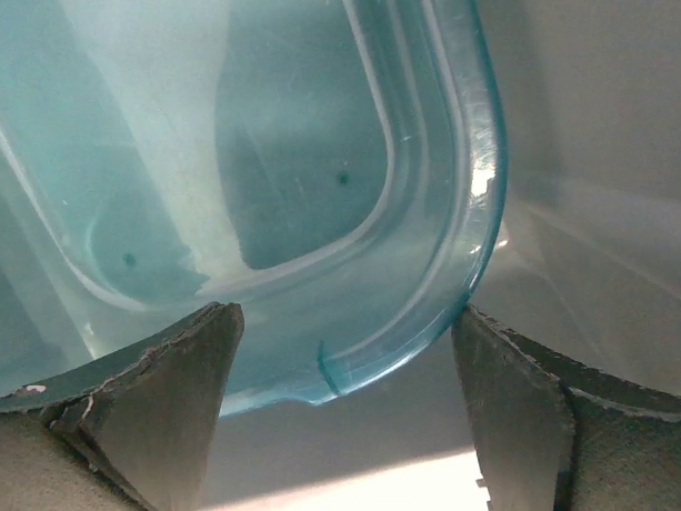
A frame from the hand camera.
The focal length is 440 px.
### How distant is the spot at pixel (496, 37) from the spot at pixel (154, 447)? Give it in cm.
19.9 cm

### How distant is the spot at pixel (112, 223) from the spot at pixel (178, 307)? Give it in cm.
5.9 cm

### How distant is the spot at pixel (92, 21) from the spot at pixel (19, 354)? Give it in cm.
18.9 cm

### What's the distance from my viewpoint to the spot at pixel (112, 223)? Give it in cm.
24.1 cm

### Find out if the spot at pixel (92, 21) is farther than 10 cm from the camera
Yes

### Identify whichever of the spot at pixel (178, 307) and the spot at pixel (164, 490) lies farther from the camera.
The spot at pixel (178, 307)

### Tell me: the spot at pixel (496, 37) or the spot at pixel (19, 354), which is nearer the camera?
The spot at pixel (496, 37)

